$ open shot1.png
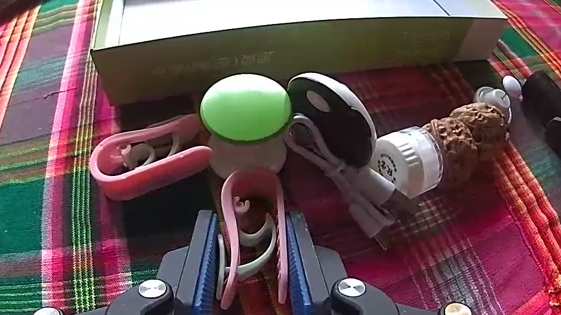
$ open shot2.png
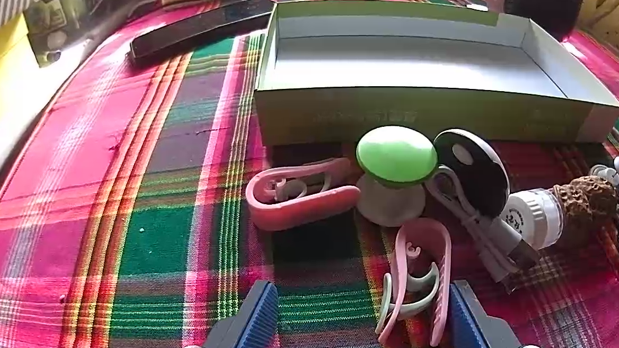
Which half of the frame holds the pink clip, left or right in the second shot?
Right
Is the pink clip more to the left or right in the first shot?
Left
